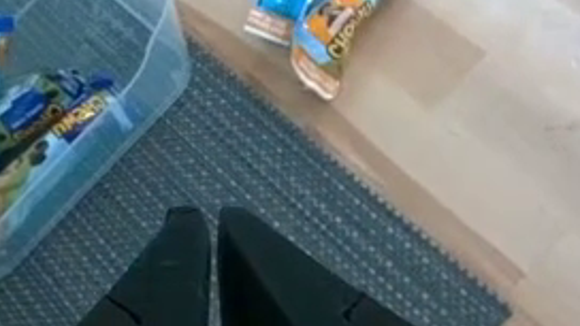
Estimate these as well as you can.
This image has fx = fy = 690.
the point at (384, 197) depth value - 35.9 centimeters
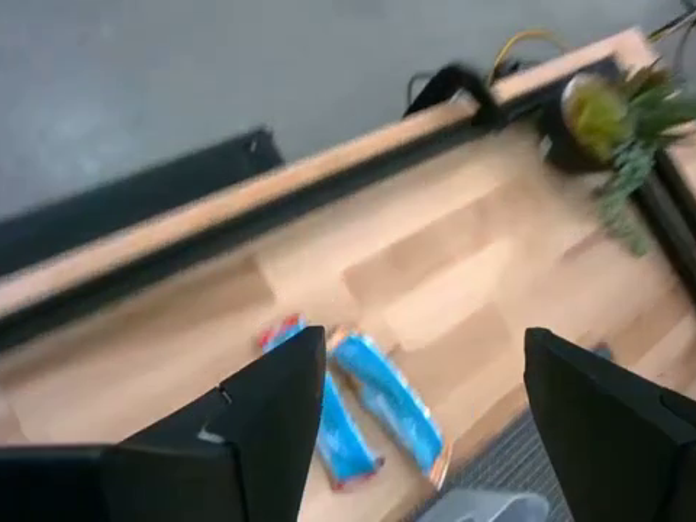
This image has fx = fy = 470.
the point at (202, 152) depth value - 73.4 centimeters
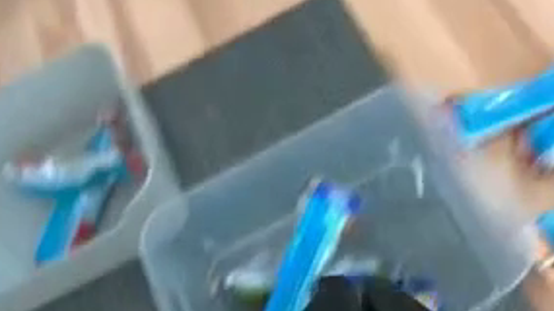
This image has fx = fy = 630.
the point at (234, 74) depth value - 51.4 centimeters
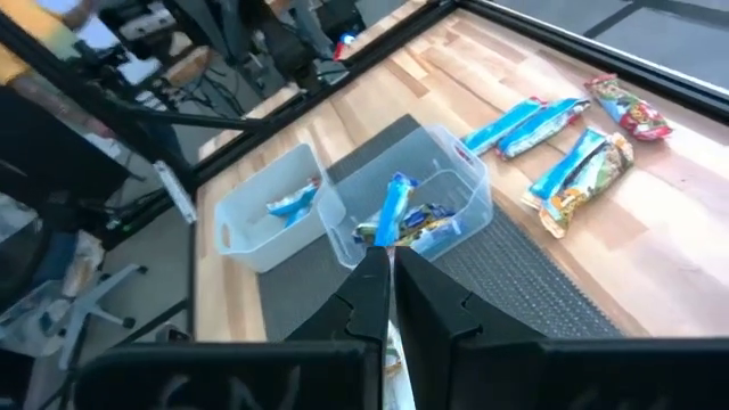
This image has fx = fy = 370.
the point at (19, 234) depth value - 206.7 centimeters
